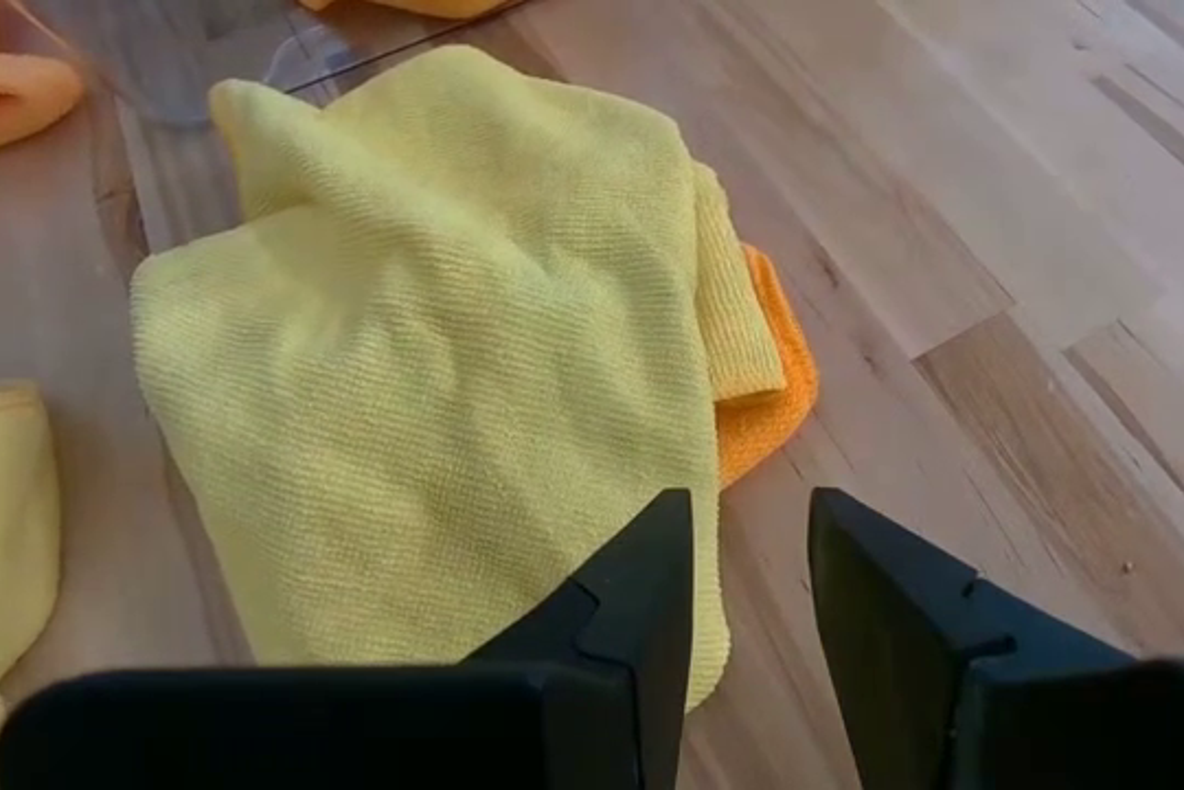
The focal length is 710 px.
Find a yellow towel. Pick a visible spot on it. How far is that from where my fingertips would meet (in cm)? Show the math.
Where the fingertips would meet: at (764, 518), depth ~ 10.9 cm
Yellow towel: at (417, 350), depth ~ 18.0 cm
Ahead = object depth - fingertip depth = 18.0 - 10.9 = 7.1 cm
Right of the fingertips ~ -8.1 cm
Down from the fingertips ~ -3.0 cm
Straight-line distance = sqrt(ahead**2 + right**2 + down**2) = sqrt(7.1**2 + (-8.1)**2 + (-3.0)**2) = 11.2 cm
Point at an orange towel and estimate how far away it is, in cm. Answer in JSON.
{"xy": [779, 402], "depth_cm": 20.7}
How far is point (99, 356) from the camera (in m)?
0.253
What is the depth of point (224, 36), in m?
0.322
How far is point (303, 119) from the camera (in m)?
0.231
